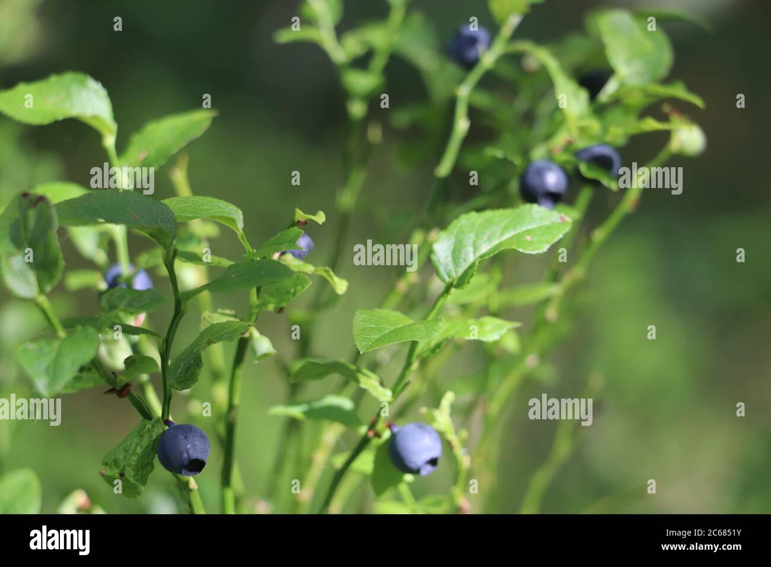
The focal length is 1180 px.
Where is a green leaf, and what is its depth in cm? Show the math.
Location: (494, 238)
Edge pixels: (431, 256), (568, 219)
Apparent size = √((568 - 431)² + (256 - 219)²) = 142 px
Actual size ≈ 2.0 cm
Distance from the camera = focal length × actual size / apparent size = 1180 × 2.0 / 142 = 16.6 cm
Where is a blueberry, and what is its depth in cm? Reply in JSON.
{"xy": [415, 448], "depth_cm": 16.8}
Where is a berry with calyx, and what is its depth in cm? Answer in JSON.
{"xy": [182, 449], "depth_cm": 15.0}
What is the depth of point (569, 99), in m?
0.197
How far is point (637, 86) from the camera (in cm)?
20.3
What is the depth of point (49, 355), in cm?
13.6
